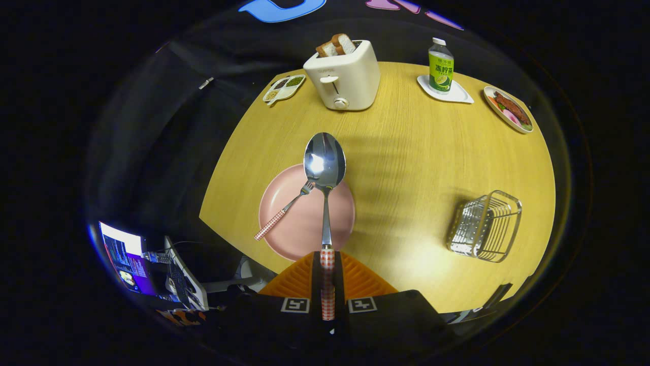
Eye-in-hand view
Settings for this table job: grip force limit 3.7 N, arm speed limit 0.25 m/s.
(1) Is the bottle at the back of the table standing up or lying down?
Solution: Standing upright
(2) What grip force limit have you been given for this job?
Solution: My grip force limit is 3.7 N.
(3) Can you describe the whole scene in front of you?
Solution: I'm looking down at a light wooden table through a wide, round view, with a spoon held upright at my gripper. On the table are a pink plate with a fork, a white toaster holding bread, a small divided dish, a bottle on a white base, a plate of food and a wire basket. Around the table it is mostly dark, with a lit screen off to the left.
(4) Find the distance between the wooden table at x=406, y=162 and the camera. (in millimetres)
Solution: 276 mm.
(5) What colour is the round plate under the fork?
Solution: The plate is pink.
